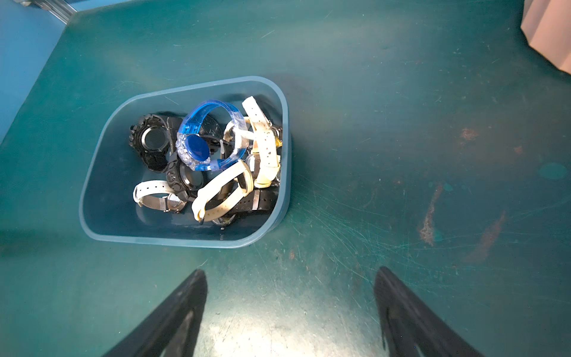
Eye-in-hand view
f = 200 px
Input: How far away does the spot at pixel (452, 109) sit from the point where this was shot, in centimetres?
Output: 22.4
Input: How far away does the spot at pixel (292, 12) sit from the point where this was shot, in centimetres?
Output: 32.4
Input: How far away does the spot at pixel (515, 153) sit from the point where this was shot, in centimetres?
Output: 19.8
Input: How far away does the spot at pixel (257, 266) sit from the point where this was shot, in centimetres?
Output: 22.5
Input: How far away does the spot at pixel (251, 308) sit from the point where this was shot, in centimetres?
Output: 21.4
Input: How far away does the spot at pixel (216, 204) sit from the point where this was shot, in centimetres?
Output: 23.5
